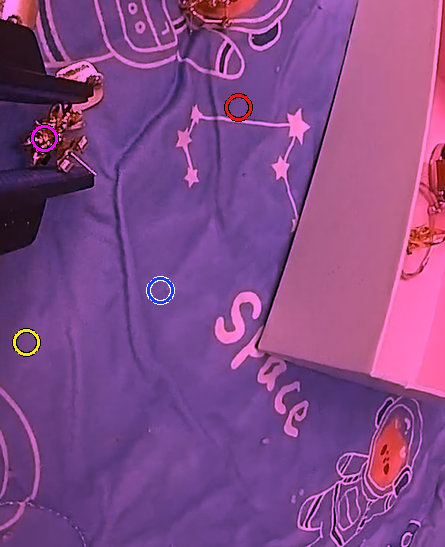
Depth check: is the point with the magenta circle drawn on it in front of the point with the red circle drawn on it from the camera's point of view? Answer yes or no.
Yes

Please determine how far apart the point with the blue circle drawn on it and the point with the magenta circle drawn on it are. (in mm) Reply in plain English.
The 3D distance between the point with the blue circle drawn on it and the point with the magenta circle drawn on it comes to 59 mm.

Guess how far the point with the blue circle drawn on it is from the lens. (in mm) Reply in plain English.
Seen from the camera, the point with the blue circle drawn on it lies at a depth of 155 mm.

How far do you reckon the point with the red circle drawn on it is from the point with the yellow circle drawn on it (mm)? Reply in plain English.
The segment joining the point with the red circle drawn on it and the point with the yellow circle drawn on it has a length of 105 mm.

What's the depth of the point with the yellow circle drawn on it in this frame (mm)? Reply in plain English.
Looking through the camera, the point with the yellow circle drawn on it is about 130 mm away.

